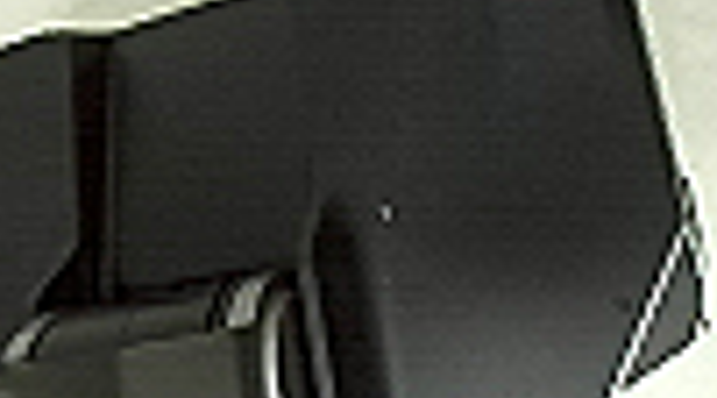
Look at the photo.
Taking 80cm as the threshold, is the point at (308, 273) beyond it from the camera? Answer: no
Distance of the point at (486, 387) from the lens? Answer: approx. 38cm
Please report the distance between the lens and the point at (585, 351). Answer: approx. 37cm
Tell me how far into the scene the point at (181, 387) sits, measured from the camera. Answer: approx. 29cm
